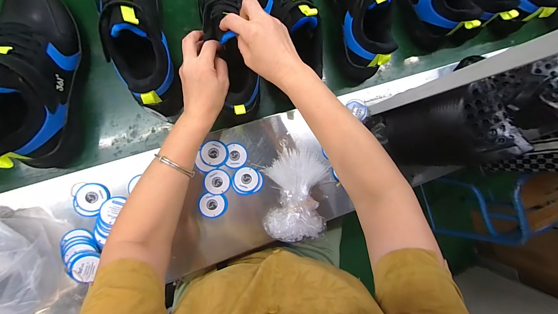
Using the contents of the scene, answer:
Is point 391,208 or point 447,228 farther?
point 447,228

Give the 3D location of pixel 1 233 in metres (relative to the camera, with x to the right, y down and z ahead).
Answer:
(-0.397, 0.109, 0.352)

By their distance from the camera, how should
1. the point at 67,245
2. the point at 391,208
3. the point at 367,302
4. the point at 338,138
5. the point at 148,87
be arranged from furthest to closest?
the point at 67,245
the point at 148,87
the point at 338,138
the point at 391,208
the point at 367,302

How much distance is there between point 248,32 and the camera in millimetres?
321

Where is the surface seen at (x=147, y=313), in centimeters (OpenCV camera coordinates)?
(-13.3, 15.9, 25.1)

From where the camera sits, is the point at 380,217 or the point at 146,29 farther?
the point at 146,29

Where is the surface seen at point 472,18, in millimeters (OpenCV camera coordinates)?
(377, -270, 480)

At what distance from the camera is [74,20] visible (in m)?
0.424

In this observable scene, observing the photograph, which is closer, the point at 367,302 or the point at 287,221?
the point at 367,302

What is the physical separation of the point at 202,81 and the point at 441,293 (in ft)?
1.221

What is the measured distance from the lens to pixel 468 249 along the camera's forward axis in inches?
58.07

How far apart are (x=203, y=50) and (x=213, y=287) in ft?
1.061

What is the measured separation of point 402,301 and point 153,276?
27.7 cm

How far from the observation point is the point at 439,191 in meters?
1.406

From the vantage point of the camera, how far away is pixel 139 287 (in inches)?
10.75

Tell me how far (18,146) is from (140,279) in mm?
261

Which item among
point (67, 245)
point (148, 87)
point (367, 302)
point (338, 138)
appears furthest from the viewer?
point (67, 245)

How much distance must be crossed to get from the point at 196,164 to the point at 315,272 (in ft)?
0.901

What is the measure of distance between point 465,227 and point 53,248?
1737mm

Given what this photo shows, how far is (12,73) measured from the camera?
331 millimetres

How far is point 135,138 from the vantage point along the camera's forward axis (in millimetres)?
463

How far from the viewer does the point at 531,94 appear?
383 mm

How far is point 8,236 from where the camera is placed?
35.6cm
